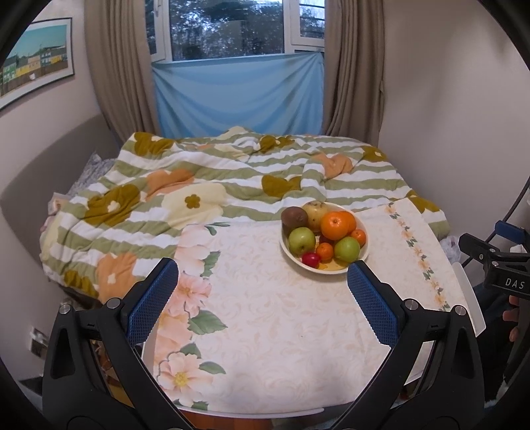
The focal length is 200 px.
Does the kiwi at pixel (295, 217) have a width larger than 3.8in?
nope
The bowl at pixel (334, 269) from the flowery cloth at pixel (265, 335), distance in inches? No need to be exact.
7in
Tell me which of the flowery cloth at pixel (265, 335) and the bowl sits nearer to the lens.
the flowery cloth
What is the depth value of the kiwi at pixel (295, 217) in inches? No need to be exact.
15in
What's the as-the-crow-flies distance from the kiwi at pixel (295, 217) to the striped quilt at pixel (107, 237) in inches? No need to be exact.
31in
